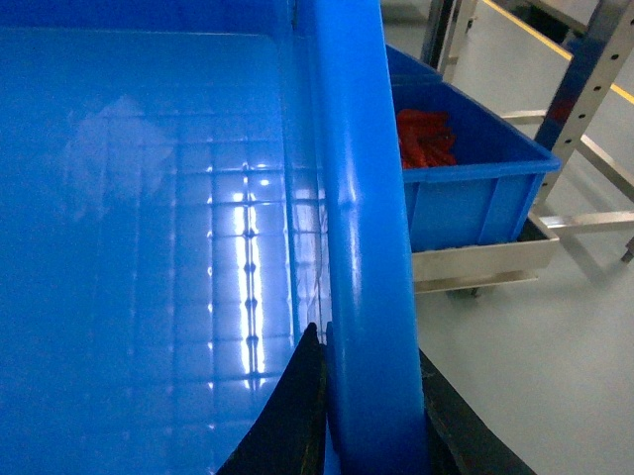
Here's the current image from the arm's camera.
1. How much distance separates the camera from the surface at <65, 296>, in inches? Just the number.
8.5
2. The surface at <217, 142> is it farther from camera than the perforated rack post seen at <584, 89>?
nope
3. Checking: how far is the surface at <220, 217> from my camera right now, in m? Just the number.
0.239
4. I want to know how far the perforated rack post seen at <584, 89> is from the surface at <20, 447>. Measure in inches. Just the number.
41.7
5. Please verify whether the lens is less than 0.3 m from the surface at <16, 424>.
yep
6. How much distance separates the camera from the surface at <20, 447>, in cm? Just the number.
19.2
